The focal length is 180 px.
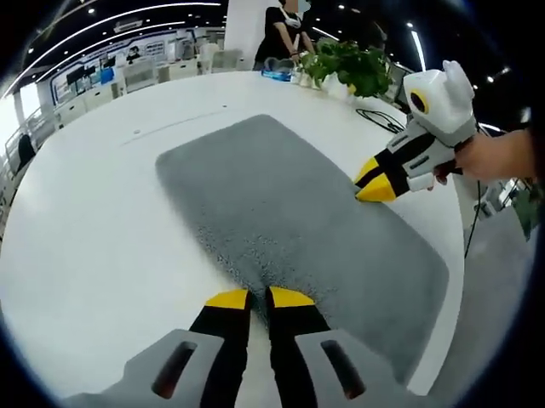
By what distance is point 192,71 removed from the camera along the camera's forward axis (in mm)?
1802

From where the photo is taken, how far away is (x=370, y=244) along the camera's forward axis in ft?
0.491

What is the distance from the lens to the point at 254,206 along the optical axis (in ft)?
0.523

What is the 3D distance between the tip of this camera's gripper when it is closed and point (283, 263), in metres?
0.018

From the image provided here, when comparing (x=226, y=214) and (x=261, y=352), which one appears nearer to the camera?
(x=261, y=352)

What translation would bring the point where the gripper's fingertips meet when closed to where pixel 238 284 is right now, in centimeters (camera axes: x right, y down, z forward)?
(-1.8, 0.5, -0.4)

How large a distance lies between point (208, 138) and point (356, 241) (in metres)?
0.219

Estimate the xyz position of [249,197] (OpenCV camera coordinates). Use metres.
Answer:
(-0.016, -0.009, 0.166)

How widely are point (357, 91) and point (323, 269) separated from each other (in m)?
0.681

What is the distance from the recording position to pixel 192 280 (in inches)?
4.91

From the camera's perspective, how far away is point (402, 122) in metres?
0.699

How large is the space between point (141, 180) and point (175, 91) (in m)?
0.497

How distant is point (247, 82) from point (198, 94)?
25.5 centimetres

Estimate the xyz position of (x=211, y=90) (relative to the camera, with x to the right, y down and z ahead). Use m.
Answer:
(-0.179, -0.376, 0.474)

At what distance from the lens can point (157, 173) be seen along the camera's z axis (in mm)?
194

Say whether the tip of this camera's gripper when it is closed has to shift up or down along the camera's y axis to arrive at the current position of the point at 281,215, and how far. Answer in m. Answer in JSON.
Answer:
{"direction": "up", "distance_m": 0.043}

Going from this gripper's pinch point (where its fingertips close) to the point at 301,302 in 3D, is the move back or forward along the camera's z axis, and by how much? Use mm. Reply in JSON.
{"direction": "back", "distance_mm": 39}

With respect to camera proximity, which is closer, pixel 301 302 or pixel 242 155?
pixel 301 302

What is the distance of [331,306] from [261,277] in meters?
0.056

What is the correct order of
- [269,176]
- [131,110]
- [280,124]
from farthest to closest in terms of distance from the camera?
[131,110] > [280,124] > [269,176]

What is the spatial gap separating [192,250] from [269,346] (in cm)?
9.9

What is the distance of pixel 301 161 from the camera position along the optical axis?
21.2 centimetres

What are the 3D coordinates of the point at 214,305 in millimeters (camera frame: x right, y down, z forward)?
(-28, 52, 82)

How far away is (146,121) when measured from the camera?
29.8cm

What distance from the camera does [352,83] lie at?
0.492 m

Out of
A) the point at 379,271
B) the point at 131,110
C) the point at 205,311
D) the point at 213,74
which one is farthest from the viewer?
the point at 213,74

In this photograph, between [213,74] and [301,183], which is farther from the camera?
[213,74]
